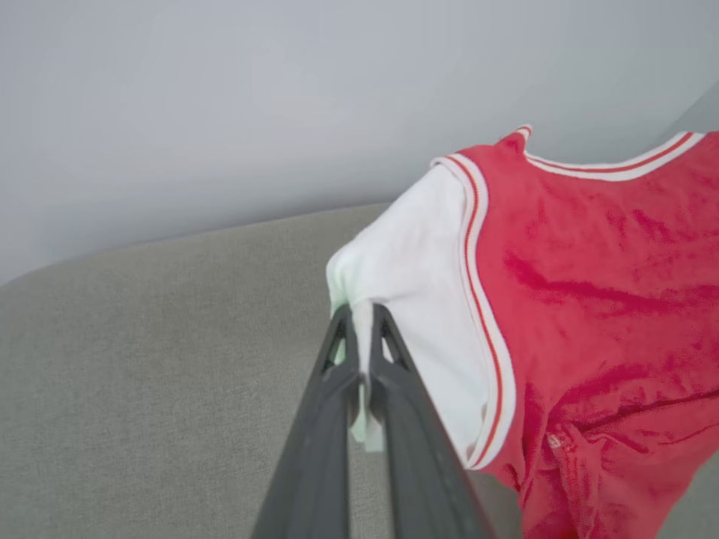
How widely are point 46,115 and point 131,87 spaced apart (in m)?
0.084

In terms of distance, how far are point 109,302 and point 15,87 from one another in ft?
0.650

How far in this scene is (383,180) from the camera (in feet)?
1.684

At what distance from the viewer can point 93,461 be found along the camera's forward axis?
294mm

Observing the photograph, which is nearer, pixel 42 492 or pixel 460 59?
pixel 42 492

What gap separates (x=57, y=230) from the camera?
454 millimetres

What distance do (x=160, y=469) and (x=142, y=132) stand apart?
0.308 m

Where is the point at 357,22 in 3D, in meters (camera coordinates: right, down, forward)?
(-0.001, -0.213, 0.305)

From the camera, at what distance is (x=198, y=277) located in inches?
14.24

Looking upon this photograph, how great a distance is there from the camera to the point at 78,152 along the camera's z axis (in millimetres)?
362

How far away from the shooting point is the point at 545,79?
1.336ft

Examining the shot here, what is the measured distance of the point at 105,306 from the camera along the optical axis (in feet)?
1.143

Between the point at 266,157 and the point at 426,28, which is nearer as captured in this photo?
the point at 426,28

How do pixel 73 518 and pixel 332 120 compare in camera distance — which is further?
pixel 332 120

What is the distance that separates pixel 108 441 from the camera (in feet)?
0.988

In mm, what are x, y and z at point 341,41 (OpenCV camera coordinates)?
(-15, -204, 318)

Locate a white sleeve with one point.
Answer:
(413, 284)

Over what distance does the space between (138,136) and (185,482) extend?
321 mm
